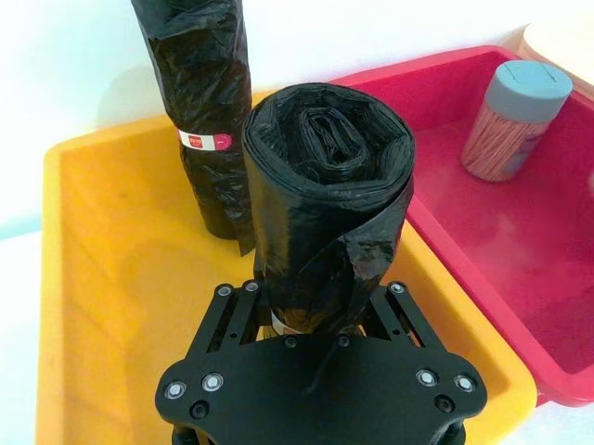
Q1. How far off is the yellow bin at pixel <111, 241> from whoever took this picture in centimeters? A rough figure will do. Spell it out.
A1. twenty-seven centimetres

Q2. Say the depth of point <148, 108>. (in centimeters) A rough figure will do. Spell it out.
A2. twenty-seven centimetres

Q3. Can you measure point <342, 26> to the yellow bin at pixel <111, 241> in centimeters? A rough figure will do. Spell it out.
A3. twenty-three centimetres

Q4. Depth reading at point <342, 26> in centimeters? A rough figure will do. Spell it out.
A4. twenty-seven centimetres

